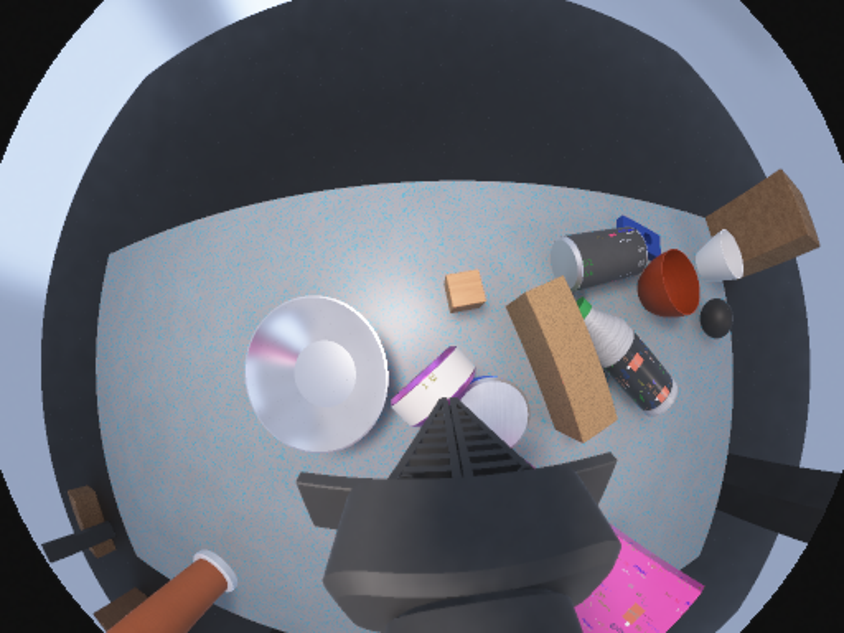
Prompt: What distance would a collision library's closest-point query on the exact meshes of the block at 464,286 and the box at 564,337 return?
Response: About 1.2 inches.

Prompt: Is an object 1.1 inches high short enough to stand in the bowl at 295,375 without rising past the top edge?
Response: Yes.

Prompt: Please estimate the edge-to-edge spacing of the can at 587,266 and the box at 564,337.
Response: About 1.0 inches.

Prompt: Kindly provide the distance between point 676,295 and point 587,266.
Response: About 8.1 inches.

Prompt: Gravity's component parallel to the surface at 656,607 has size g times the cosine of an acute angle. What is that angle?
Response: About 18 degrees.

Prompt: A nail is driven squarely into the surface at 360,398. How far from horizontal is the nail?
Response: About 46 degrees.

